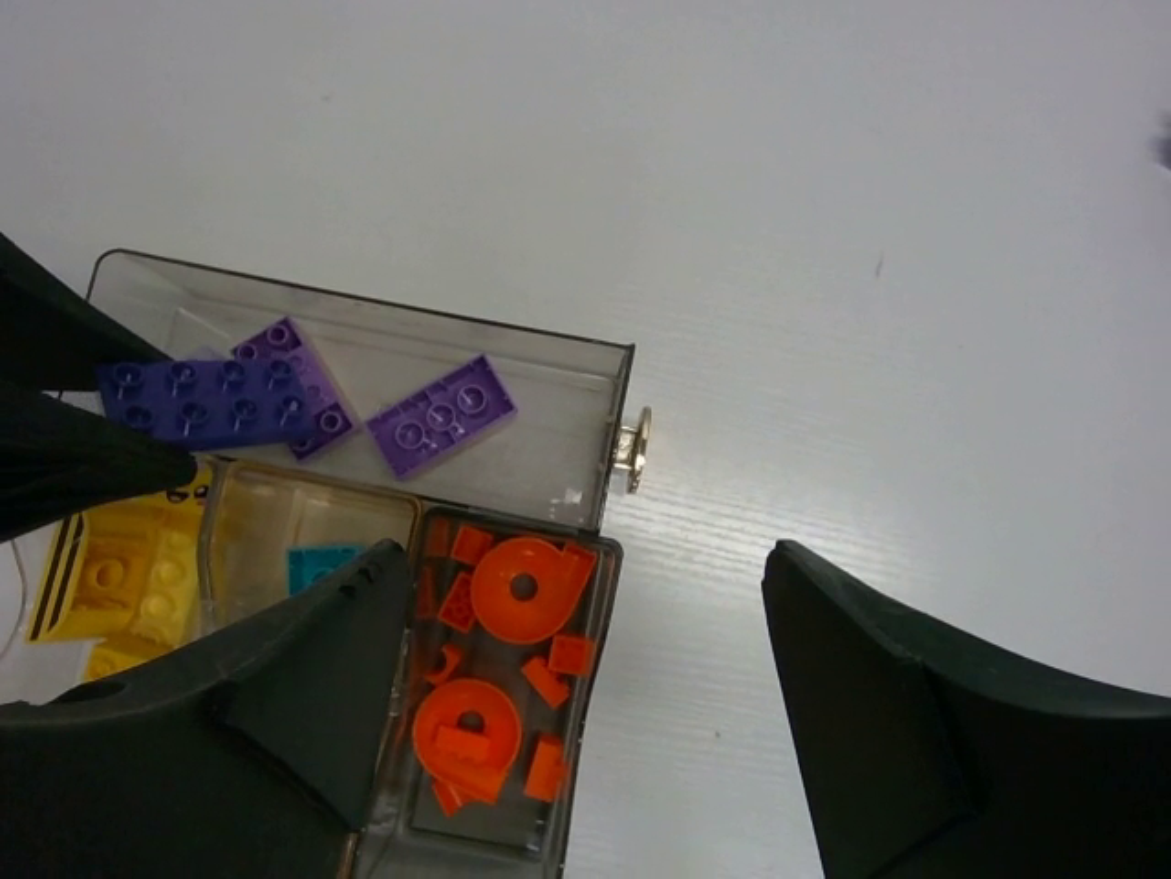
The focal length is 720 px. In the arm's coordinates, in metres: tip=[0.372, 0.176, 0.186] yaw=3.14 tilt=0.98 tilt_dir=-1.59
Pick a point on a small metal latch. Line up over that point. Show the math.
Small metal latch: pixel (633, 451)
Going straight down, the gripper lands at: (578, 551)
Error right in the picture ≈ 0.025 m
Error up in the picture ≈ 0.043 m
Picture right, in the arm's axes = (cos(yaw), sin(yaw)) = (cos(3.14), sin(3.14)) = (-1.000, 0.002)
Picture up, in the arm's axes = (-sin(yaw), cos(yaw)) = (-0.002, -1.000)
Move = error right · picture right + error up · picture up = 0.025 · (-1.000, 0.002) + 0.043 · (-0.002, -1.000) = (-0.025, -0.043) m
New position = tip + move = (0.372, 0.176) + (-0.025, -0.043) = (0.347, 0.133) m
Length of the move = √((-0.025)² + (-0.043)²) = 0.050 m
Lined up before moving (within 0.02 m)? 0.050 ≥ 0.02, so no
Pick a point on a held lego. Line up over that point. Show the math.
Held lego: pixel (193, 394)
Going straight down, the gripper lands at: (578, 551)
Error right in the picture ≈ -0.128 m
Error up in the picture ≈ 0.054 m
Picture right, in the arm's axes = (cos(yaw), sin(yaw)) = (cos(3.14), sin(3.14)) = (-1.000, 0.002)
Picture up, in the arm's axes = (-sin(yaw), cos(yaw)) = (-0.002, -1.000)
Move = error right · picture right + error up · picture up = -0.128 · (-1.000, 0.002) + 0.054 · (-0.002, -1.000) = (0.128, -0.054) m
New position = tip + move = (0.372, 0.176) + (0.128, -0.054) = (0.500, 0.122) m
Length of the move = √(0.128² + (-0.054)²) = 0.139 m
Lined up before moving (within 0.02 m)? 0.139 ≥ 0.02, so no
